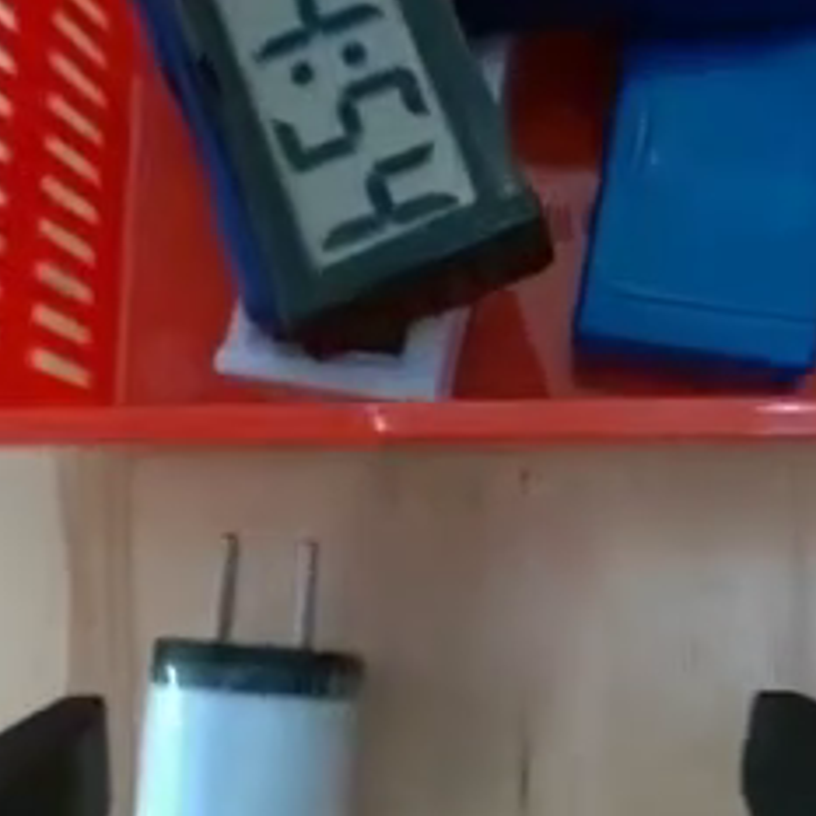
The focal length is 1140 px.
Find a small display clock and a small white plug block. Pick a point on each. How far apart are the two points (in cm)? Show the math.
Small display clock: at (334, 117), depth ~ 14.3 cm
Small white plug block: at (246, 765), depth ~ 15.2 cm
Difference across the image ~ 8.4 cm
Depth difference = 15.2 - 14.3 = 0.9 cm
Straight-line distance = sqrt(difference across the image**2 + depth difference**2) = sqrt(8.4**2 + 0.9**2) = 8.4 cm
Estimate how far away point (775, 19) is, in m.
0.159
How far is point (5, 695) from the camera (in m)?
0.192
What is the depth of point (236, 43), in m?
0.148
